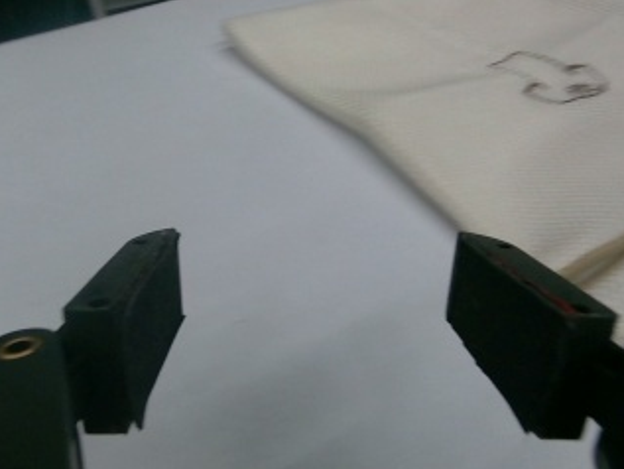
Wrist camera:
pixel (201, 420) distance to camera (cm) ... 14.4
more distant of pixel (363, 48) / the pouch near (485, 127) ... pixel (363, 48)
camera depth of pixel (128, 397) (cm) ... 6.8
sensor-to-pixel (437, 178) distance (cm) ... 22.8
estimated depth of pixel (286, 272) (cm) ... 18.7
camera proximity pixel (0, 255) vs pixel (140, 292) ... pixel (140, 292)
